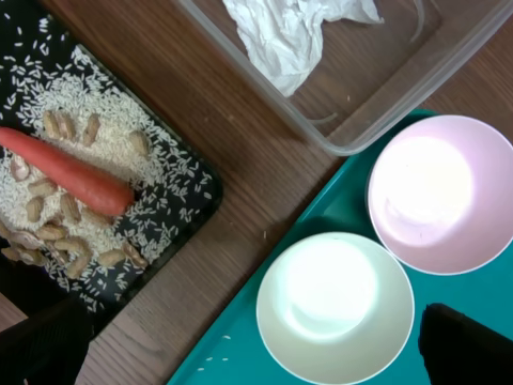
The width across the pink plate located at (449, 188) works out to 4.6 inches.
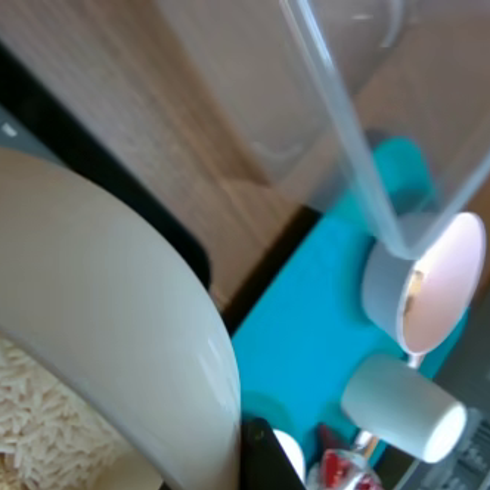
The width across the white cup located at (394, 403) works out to 2.5 inches.
